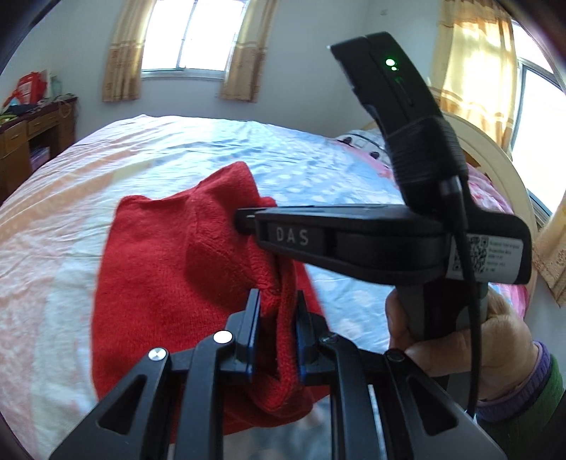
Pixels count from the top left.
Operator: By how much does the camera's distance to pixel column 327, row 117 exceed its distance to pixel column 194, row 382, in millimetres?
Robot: 1897 millimetres.
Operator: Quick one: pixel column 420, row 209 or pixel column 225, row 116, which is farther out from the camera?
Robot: Pixel column 225, row 116.
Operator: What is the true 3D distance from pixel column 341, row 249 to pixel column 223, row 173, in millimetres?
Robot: 166 millimetres.
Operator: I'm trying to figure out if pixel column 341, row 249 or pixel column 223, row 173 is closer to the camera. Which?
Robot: Pixel column 341, row 249.
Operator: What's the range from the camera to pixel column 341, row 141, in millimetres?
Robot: 1352 millimetres.
